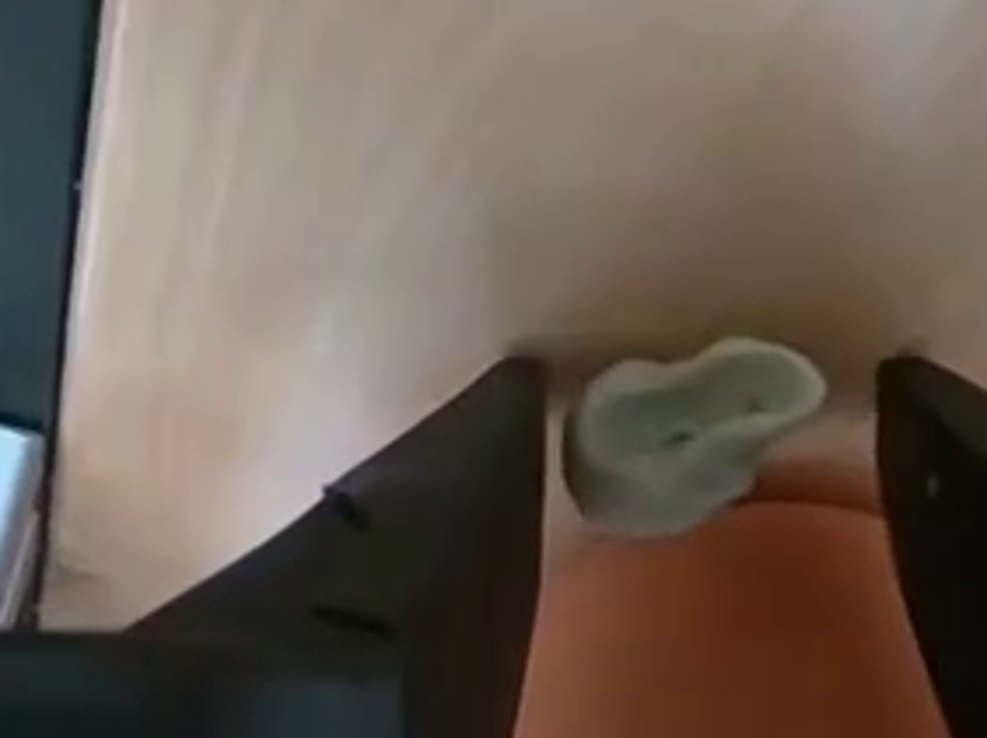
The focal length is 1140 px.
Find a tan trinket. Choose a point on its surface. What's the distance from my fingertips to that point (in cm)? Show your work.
Where the fingertips would meet: at (707, 397), depth ~ 10.9 cm
Tan trinket: at (691, 431), depth ~ 10.4 cm
Ahead = object depth - fingertip depth = 10.4 - 10.9 = -0.5 cm
Right of the fingertips ~ -0.2 cm
Down from the fingertips ~ 0.2 cm
Distance = sqrt(ahead**2 + right**2 + down**2) = sqrt((-0.5)**2 + (-0.2)**2 + 0.2**2) = 0.6 cm
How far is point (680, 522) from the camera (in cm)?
11.1
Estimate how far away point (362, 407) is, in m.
0.110
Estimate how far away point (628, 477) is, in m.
0.106
